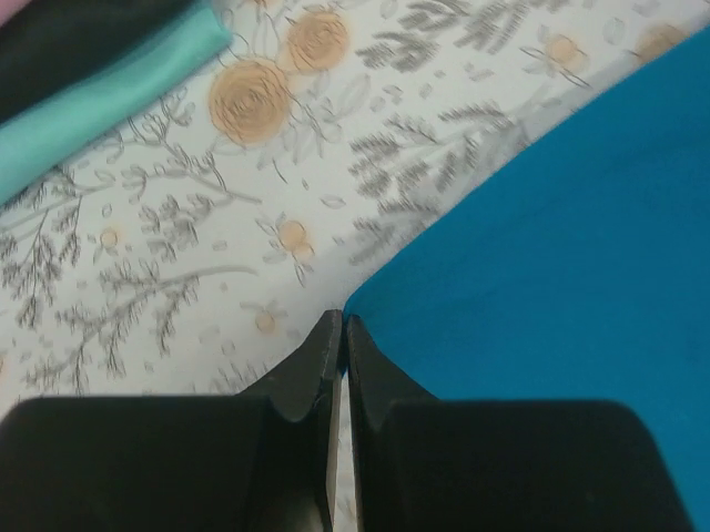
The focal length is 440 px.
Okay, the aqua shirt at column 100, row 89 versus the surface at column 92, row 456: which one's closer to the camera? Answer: the surface at column 92, row 456
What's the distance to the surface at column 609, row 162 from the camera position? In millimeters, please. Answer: 162 millimeters
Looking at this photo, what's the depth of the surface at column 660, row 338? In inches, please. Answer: 6.3 inches
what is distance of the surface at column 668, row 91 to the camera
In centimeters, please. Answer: 16.1 centimeters
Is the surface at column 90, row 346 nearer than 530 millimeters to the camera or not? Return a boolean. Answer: true
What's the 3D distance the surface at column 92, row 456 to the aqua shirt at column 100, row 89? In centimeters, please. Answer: 21.4 centimeters
